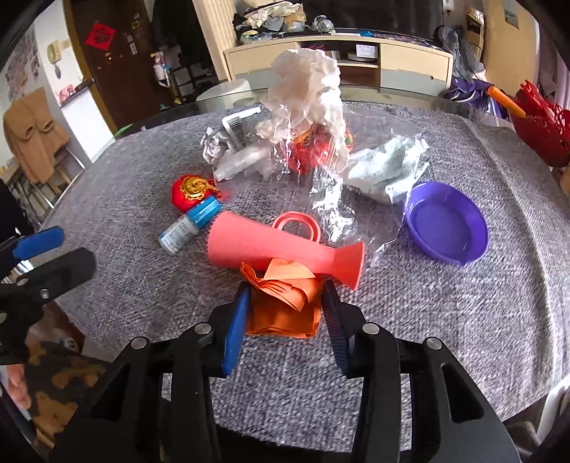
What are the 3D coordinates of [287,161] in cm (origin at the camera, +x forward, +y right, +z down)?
(16.5, 0.2, -5.7)

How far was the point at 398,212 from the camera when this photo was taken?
0.149 meters

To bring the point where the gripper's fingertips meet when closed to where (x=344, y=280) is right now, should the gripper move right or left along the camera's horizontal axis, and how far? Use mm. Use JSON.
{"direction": "right", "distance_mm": 30}

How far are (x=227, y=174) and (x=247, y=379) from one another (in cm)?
13.7

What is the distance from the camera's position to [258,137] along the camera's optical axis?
0.155 meters

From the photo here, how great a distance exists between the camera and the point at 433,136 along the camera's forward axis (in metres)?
0.210

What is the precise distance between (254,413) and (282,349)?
41 mm

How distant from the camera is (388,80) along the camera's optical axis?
983 mm

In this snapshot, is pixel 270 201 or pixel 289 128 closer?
pixel 289 128

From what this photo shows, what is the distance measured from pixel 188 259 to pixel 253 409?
0.114 m

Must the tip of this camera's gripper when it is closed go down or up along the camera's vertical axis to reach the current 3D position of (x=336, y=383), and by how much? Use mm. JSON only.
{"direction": "down", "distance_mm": 41}

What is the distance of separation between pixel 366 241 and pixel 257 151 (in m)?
0.105

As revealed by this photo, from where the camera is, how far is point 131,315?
132 mm

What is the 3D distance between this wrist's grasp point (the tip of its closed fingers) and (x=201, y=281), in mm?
60

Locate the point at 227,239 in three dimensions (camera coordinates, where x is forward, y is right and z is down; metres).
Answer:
(0.121, -0.032, 0.003)

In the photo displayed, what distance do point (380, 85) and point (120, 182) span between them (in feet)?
4.651

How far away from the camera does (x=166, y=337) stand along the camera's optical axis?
0.119m

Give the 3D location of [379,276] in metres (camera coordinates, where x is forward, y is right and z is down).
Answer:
(0.125, 0.059, 0.026)

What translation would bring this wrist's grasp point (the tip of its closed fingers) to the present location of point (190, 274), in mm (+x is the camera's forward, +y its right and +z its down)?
(18, -69, -8)

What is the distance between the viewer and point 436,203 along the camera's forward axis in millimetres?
150

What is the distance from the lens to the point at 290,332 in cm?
10.5

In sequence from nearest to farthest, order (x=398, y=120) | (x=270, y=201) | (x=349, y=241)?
(x=349, y=241) < (x=270, y=201) < (x=398, y=120)

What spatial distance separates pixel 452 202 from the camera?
14.3 cm

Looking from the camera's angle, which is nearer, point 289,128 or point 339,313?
point 339,313

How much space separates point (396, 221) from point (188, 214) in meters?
0.157

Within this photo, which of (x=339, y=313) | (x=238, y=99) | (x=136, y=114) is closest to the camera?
(x=339, y=313)

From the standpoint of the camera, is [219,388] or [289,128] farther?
[289,128]
